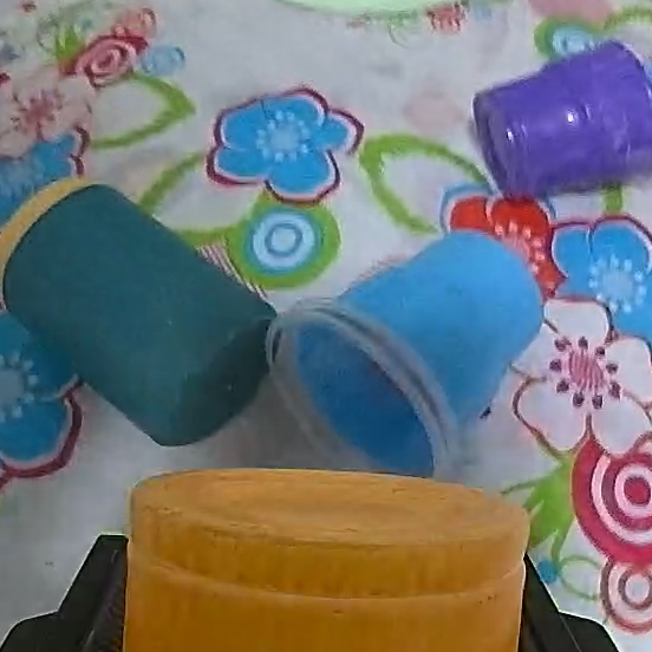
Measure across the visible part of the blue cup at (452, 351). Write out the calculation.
True span ≈ 10.0 cm
Edges: (303, 423), (542, 309)
Span in pixels = sqrt((542 - 303)^2 + (423 - 309)^2) = 265 px
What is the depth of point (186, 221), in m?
0.333
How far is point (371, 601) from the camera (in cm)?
7.5
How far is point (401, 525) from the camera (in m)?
0.086
